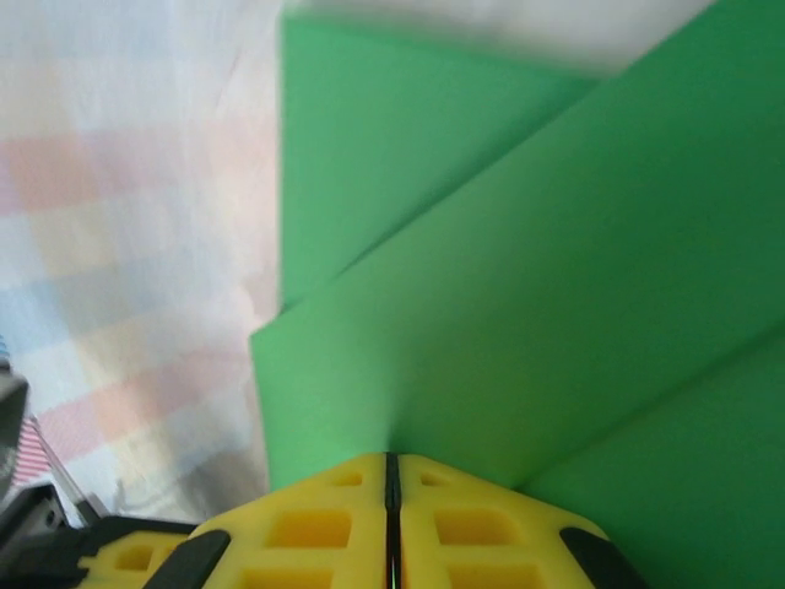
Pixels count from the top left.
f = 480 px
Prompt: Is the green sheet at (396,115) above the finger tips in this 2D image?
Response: Yes.

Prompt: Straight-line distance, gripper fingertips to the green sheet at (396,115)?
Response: Approx. 65mm.

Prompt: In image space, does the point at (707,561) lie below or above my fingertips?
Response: Below.

